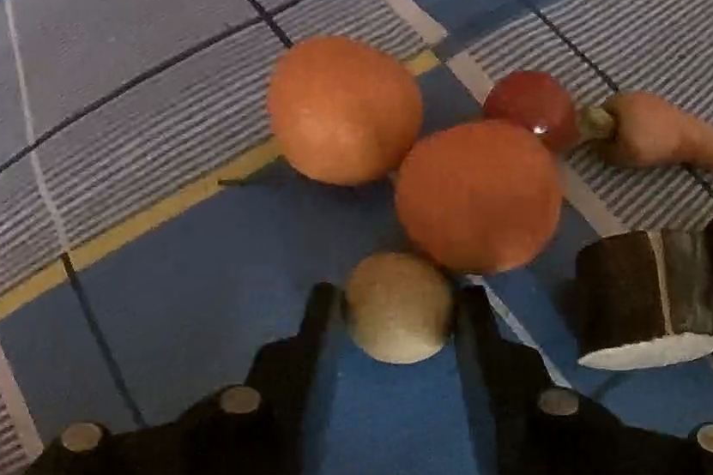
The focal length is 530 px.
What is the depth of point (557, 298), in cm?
13.1
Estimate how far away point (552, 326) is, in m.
0.127
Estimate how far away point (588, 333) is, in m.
0.106
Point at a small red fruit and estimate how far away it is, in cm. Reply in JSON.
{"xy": [531, 109], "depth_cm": 13.6}
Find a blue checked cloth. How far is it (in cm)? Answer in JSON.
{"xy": [195, 45], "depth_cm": 17.0}
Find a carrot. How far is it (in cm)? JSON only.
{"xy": [667, 141], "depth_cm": 13.6}
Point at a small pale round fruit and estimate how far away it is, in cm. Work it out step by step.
Position in the image: (401, 308)
Edges: (398, 251), (398, 364)
Size in pixels = 364 − 251 = 113 px
Actual size ≈ 2.6 cm
Depth = focal length × actual size / size in pixels = 530 × 2.6 / 113 = 12.2 cm
